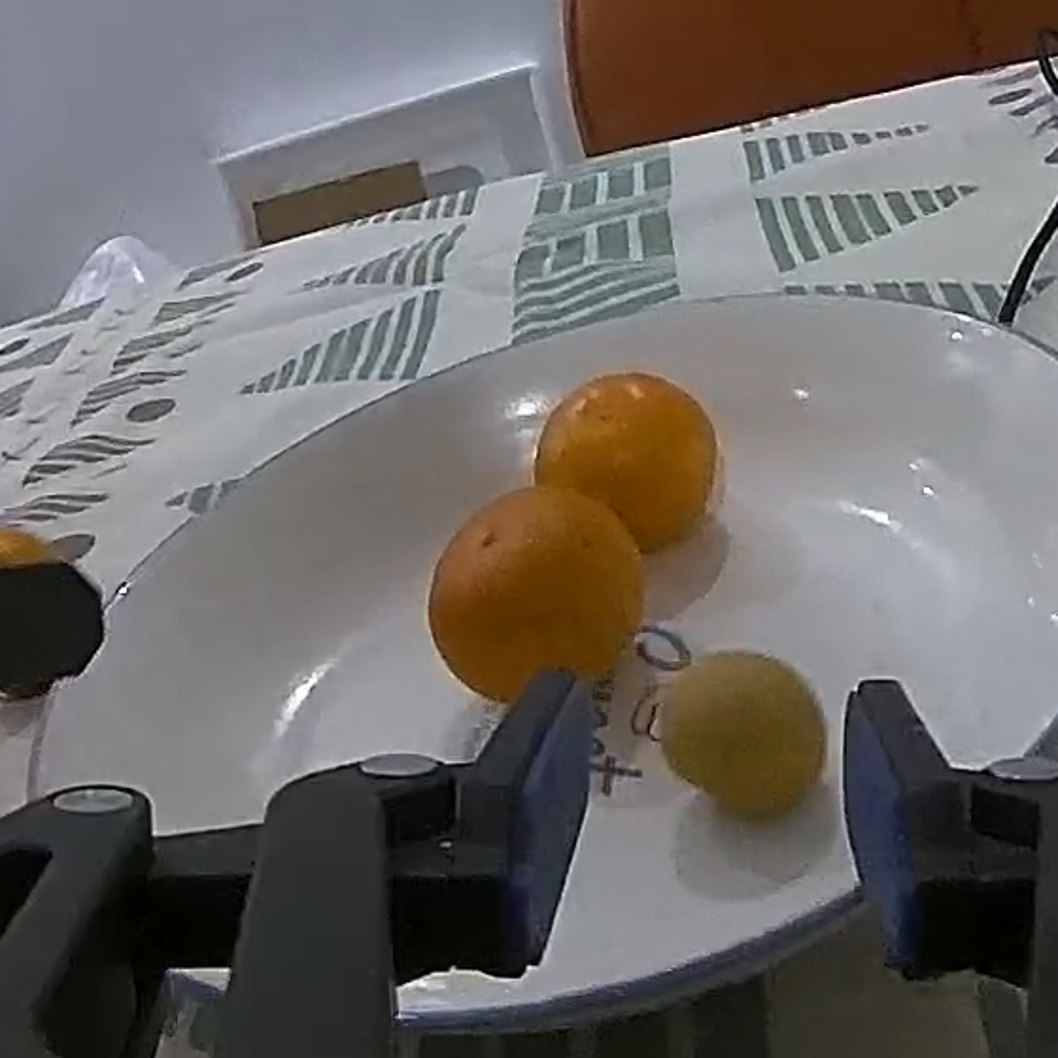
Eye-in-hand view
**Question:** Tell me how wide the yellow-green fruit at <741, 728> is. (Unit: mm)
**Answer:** 28 mm

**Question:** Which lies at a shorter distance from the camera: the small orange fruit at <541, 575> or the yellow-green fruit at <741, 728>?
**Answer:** the yellow-green fruit

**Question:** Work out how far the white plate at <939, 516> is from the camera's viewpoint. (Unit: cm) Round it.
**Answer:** 27 cm

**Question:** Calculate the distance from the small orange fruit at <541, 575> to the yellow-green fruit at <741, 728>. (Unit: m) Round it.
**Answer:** 0.05 m

